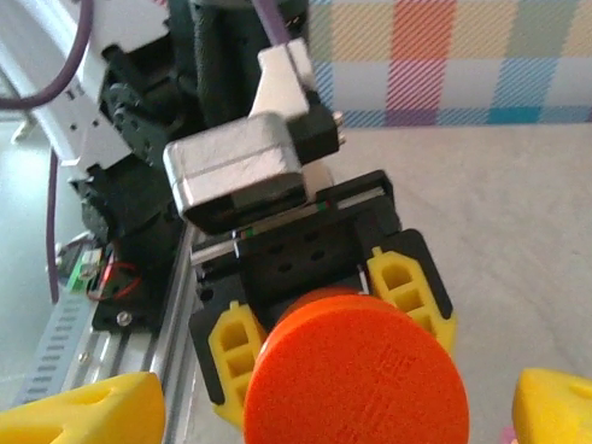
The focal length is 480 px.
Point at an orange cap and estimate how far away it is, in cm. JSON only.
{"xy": [357, 410], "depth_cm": 9.5}
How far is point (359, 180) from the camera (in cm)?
21.9
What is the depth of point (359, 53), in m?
0.71
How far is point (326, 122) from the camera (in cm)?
16.2
